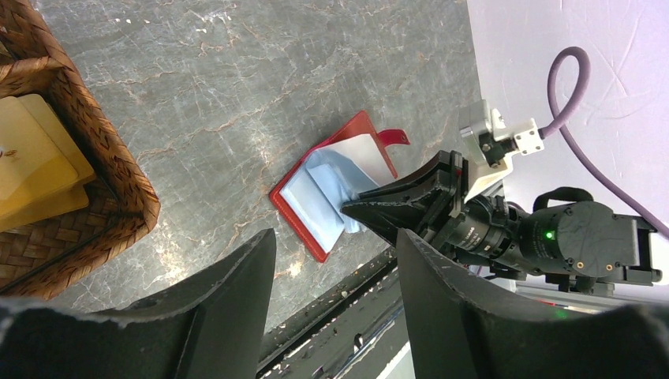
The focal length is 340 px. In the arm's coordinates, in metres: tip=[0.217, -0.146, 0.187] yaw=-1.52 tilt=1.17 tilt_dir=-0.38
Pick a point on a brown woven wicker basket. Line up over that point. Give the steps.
Brown woven wicker basket: pixel (52, 250)
Going straight down, the gripper lands at: (179, 230)
Error right in the picture ~ -0.080 m
Error up in the picture ~ -0.013 m
Picture right, in the arm's axes = (cos(yaw), sin(yaw)) = (cos(-1.52), sin(-1.52)) = (0.051, -0.999)
Picture up, in the arm's axes = (-sin(yaw), cos(yaw)) = (0.999, 0.051)
Move = error right * picture right + error up * picture up = -0.080 * (0.051, -0.999) + (-0.013) * (0.999, 0.051) = (-0.017, 0.079) m
Target = tip + move = (0.217, -0.146) + (-0.017, 0.079) = (0.200, -0.067) m
Length of the move = sqrt((-0.017)**2 + 0.079**2) = 0.081 m
Lined up already (within 0.02 m)? 0.081 >= 0.02, so no
